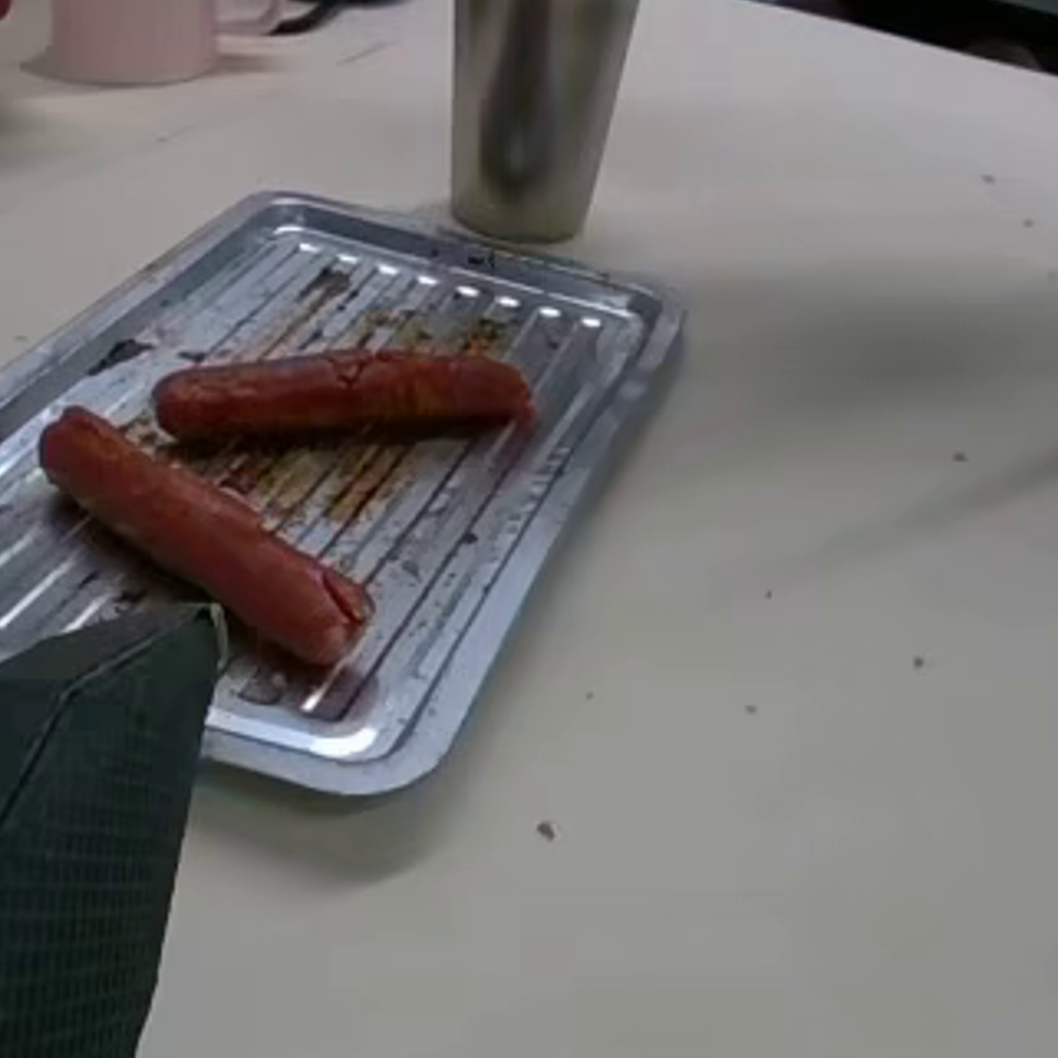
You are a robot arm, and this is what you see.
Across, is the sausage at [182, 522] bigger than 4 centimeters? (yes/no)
no

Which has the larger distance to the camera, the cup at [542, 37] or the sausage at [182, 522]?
cup

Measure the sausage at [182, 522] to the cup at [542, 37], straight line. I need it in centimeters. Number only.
22.4

